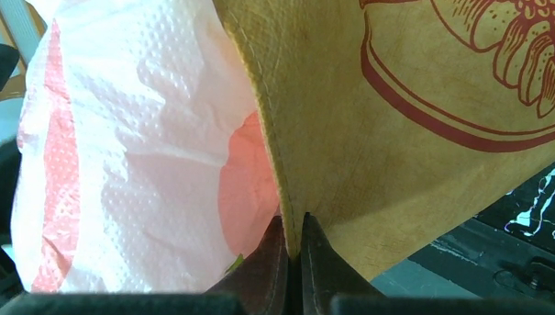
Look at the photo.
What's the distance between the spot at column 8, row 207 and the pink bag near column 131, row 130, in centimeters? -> 17.4 centimeters.
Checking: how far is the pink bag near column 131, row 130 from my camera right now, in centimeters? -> 12.3 centimeters.
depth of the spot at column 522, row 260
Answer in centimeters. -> 42.1 centimeters.
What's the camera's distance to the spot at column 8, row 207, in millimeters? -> 246 millimeters.
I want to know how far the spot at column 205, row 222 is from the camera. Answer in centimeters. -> 12.6 centimeters.
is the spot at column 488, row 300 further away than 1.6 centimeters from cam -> Yes.
